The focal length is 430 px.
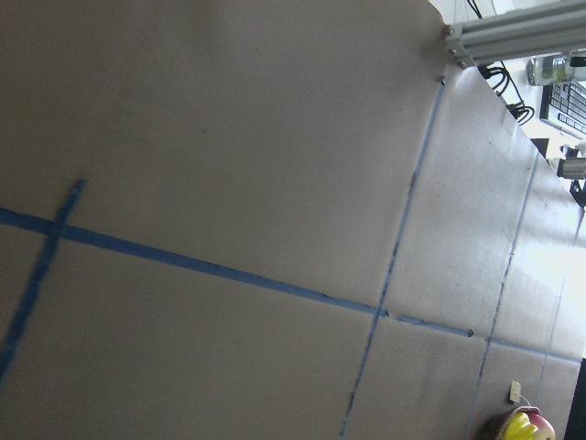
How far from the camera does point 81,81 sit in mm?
291

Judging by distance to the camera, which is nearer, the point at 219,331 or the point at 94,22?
the point at 94,22

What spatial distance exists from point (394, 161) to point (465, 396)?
499mm

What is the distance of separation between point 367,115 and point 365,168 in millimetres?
60

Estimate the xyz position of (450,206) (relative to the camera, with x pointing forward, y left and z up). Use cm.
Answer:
(65.7, -24.3, 2.4)

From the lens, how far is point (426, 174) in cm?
59.9

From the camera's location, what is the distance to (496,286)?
81.6 centimetres

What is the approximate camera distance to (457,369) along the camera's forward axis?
743 mm

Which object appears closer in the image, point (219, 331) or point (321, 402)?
point (219, 331)

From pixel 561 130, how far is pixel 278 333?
1130mm

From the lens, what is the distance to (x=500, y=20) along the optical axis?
0.536m

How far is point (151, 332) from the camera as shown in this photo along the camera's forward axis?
346 mm

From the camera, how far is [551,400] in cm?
117.4

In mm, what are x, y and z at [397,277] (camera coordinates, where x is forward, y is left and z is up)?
(581, -142, -75)

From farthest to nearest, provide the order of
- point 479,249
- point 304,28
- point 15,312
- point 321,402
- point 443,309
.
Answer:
point 479,249, point 443,309, point 321,402, point 304,28, point 15,312

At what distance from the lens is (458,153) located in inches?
25.67

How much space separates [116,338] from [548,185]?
3.110 feet

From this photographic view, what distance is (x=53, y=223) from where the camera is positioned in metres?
0.289

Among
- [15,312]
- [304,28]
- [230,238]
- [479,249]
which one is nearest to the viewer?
[15,312]

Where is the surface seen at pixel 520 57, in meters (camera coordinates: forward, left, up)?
(0.555, -0.297, 0.216)

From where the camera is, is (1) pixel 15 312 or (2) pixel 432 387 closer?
(1) pixel 15 312

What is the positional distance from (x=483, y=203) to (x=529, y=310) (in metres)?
0.384

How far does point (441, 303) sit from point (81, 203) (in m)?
0.557
